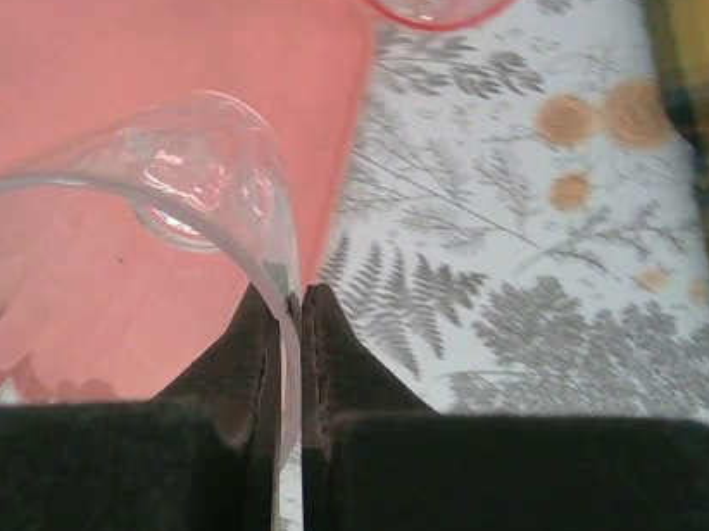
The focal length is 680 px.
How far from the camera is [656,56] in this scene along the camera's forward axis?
353 millimetres

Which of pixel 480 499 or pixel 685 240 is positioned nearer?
pixel 480 499

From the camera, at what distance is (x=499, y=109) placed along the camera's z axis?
36.7 cm

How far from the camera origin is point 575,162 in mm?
374

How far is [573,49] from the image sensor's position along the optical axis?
1.185 feet

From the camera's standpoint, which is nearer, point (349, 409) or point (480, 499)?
point (480, 499)

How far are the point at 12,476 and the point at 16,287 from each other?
0.468 ft

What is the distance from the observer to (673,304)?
39.2 cm

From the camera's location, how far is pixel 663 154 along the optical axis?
1.230ft

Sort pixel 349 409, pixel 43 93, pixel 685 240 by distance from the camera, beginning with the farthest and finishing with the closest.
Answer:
pixel 685 240, pixel 43 93, pixel 349 409

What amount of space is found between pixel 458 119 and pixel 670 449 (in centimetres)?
34.5

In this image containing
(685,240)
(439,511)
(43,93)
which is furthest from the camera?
(685,240)

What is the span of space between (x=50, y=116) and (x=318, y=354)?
0.32 meters

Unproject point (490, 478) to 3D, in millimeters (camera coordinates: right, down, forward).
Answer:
(7, 10, 35)

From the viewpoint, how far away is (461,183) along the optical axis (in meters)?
0.37

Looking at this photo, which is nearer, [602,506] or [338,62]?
[602,506]

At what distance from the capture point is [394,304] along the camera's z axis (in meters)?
0.39

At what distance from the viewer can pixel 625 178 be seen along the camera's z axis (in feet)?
1.24

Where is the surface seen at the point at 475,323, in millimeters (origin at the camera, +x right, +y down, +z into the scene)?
(67, 32, 391)

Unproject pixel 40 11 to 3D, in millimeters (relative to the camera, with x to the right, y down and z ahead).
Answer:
(-169, -137, 344)

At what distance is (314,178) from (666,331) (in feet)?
0.71

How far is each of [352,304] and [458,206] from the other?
0.08m

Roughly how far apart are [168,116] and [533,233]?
21.0 cm
